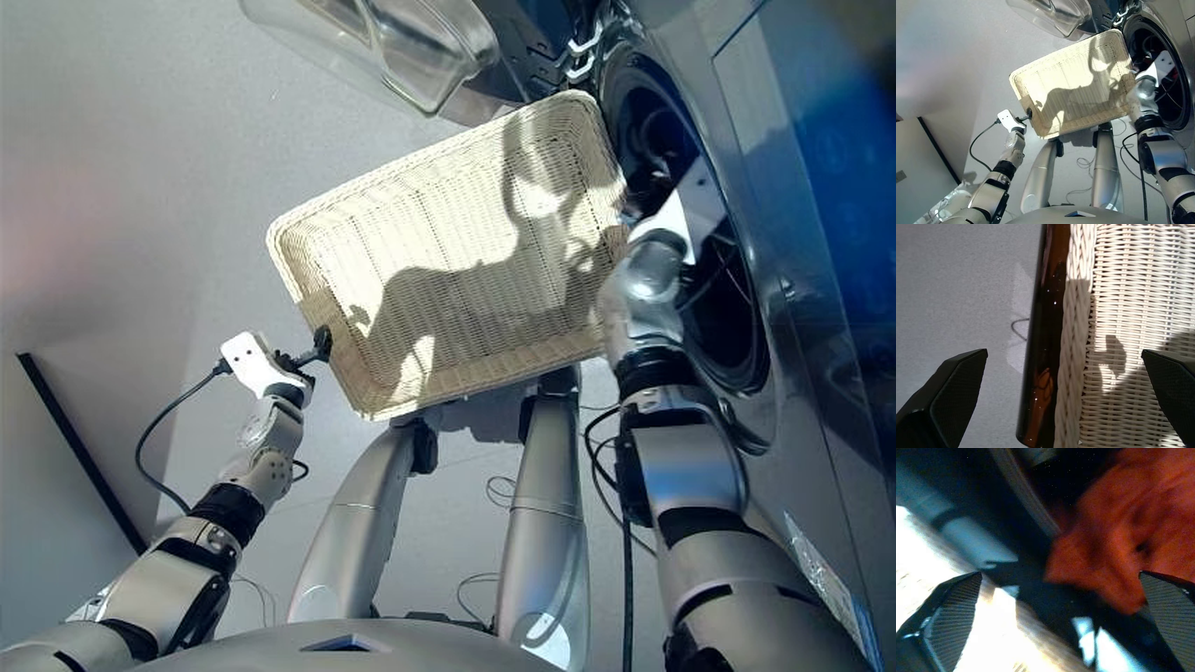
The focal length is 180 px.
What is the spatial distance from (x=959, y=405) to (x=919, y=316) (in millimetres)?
566

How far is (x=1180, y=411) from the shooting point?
79 mm

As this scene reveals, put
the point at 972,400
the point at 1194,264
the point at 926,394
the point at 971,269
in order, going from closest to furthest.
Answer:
the point at 926,394
the point at 972,400
the point at 1194,264
the point at 971,269

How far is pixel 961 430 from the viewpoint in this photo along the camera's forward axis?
0.080 m

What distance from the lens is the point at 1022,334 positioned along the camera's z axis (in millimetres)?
504

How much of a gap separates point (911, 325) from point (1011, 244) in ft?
1.234

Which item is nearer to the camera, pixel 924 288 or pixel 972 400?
pixel 972 400

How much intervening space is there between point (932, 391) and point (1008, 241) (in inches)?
20.96

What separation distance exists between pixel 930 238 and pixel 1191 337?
2.176ft

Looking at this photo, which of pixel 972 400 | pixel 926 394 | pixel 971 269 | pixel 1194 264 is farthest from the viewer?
pixel 971 269

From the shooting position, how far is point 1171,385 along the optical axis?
83 millimetres

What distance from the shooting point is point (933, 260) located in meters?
0.528

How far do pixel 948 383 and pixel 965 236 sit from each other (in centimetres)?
57.9

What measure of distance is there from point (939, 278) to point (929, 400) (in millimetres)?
568

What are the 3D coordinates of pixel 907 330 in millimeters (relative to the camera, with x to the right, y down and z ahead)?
(-401, -22, 530)

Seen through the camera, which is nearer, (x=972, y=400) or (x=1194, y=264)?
(x=972, y=400)

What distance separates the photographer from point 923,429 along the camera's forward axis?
0.197 feet

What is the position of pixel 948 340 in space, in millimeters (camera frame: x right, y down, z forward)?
(-274, 8, 520)

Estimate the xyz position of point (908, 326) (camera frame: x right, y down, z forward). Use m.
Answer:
(-0.399, -0.033, 0.531)

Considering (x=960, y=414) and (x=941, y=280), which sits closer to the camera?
(x=960, y=414)

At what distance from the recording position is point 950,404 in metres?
0.072

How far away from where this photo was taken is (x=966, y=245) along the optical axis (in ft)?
1.705

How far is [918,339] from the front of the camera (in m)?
0.527
